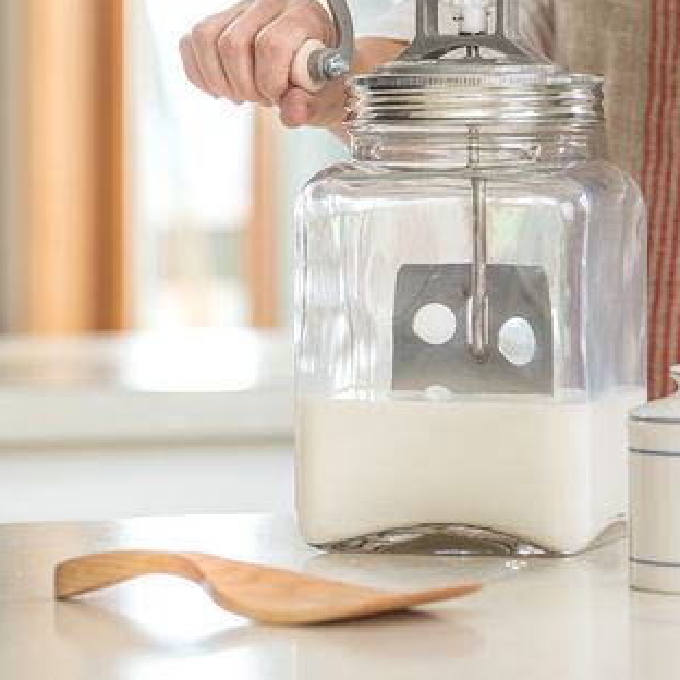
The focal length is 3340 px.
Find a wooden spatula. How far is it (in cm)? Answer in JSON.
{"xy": [247, 587], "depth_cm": 139.9}
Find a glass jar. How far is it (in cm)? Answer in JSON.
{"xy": [467, 319], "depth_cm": 151.5}
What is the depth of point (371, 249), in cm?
154.6
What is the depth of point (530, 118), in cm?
152.3
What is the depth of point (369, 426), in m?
1.523
